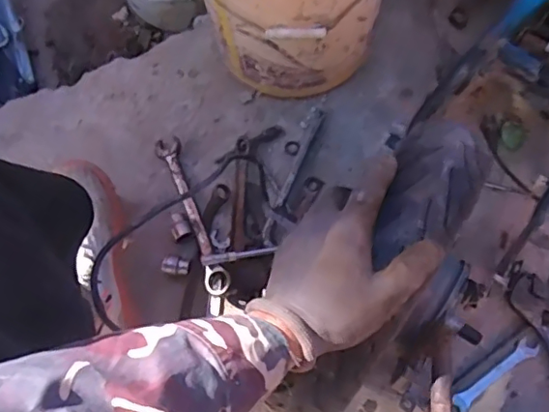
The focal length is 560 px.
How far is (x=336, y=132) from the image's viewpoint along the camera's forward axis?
882mm

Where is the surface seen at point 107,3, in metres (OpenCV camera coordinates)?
(-0.335, -0.407, 1.124)

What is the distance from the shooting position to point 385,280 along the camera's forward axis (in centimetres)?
41.4

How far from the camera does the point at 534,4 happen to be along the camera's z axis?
74.0 cm

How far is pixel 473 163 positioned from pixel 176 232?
1.492ft

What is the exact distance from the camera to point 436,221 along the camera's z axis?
1.462 ft

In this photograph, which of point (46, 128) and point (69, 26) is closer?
point (46, 128)

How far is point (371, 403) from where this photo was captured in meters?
0.738

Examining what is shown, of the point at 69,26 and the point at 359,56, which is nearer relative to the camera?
the point at 359,56

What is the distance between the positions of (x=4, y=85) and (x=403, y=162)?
905 mm

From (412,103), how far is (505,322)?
1.179ft

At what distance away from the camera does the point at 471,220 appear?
2.672ft

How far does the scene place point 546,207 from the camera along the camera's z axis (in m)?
0.735

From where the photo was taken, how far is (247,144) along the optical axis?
0.860 meters

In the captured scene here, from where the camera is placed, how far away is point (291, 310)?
1.336ft

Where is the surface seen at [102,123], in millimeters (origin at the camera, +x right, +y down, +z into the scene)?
(-278, -134, 904)

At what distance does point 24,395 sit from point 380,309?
0.238 metres

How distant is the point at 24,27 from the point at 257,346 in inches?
39.75

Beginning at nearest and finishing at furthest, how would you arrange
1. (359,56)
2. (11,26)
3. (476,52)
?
(476,52) < (359,56) < (11,26)

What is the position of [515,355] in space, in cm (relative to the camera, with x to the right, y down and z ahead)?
(32.4, 20.0, 74.8)

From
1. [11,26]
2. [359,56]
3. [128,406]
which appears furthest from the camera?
[11,26]

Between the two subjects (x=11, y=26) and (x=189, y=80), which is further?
(x=11, y=26)

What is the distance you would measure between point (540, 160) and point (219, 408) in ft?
2.207
